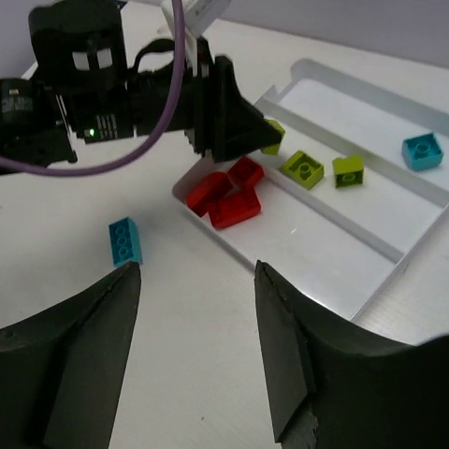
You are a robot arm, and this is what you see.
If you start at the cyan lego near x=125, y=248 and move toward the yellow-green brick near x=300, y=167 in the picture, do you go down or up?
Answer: up
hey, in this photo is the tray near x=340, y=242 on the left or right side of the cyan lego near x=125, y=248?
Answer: right
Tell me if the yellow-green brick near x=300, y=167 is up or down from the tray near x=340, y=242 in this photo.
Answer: up
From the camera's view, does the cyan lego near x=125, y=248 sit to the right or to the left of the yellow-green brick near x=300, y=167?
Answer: left
